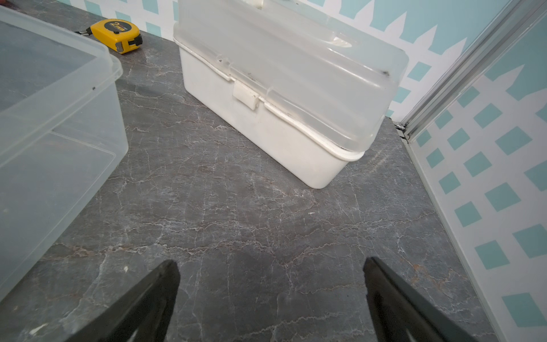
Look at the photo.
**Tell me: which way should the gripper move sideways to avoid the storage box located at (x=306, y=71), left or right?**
Left.

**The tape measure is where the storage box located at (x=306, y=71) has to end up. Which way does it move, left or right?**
Left.

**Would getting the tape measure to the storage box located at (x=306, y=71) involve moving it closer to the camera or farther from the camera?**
Closer.

